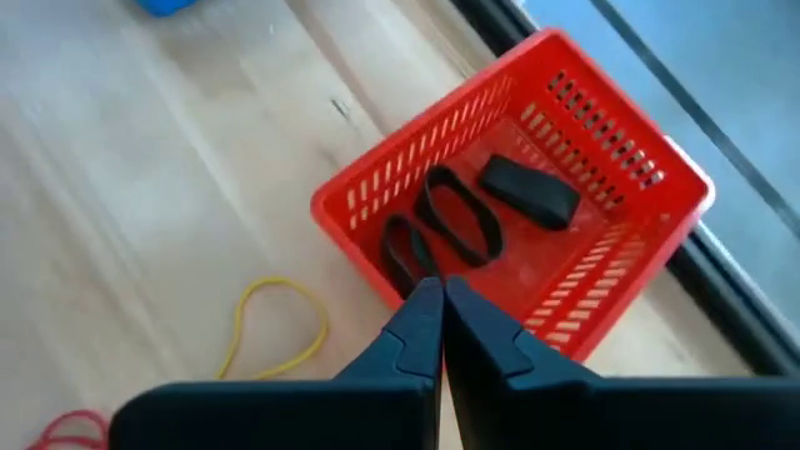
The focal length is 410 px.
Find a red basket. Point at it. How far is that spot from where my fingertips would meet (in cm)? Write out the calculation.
Where the fingertips would meet: at (446, 293), depth ≈ 10.9 cm
Red basket: at (540, 111), depth ≈ 22.7 cm
Forward = object depth - fingertip depth = 22.7 - 10.9 = 11.8 cm
Right of the fingertips ≈ 6.4 cm
Down from the fingertips ≈ -8.2 cm
Straight-line distance = √(forward² + right² + down²) = √(11.8² + 6.4² + (-8.2)²) = 15.7 cm
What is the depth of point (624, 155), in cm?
20.8
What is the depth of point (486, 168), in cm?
21.8
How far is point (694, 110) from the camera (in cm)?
114.8
